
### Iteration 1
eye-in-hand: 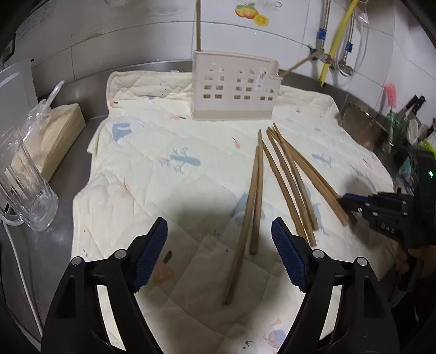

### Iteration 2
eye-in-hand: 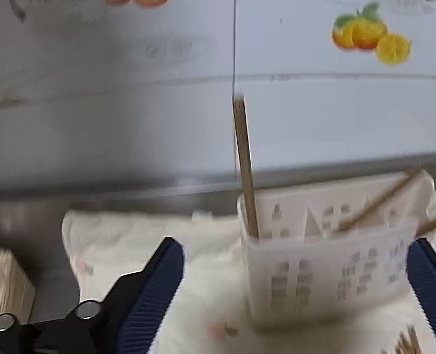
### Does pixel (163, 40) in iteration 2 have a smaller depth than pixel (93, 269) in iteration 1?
No

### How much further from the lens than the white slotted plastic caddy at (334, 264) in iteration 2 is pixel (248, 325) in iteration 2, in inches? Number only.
2.8

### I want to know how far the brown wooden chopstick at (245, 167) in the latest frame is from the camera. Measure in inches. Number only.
8.6

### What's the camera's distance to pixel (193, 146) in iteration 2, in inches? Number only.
14.2

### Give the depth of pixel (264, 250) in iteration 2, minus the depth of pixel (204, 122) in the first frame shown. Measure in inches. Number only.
-3.3

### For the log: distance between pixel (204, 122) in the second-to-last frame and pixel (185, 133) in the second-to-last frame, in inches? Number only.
2.3

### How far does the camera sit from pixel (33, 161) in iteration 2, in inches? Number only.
14.0

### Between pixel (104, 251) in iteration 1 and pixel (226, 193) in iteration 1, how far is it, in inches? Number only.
6.3

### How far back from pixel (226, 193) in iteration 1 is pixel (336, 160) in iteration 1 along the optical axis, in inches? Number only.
3.3

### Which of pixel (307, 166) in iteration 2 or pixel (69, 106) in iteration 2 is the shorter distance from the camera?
pixel (69, 106) in iteration 2

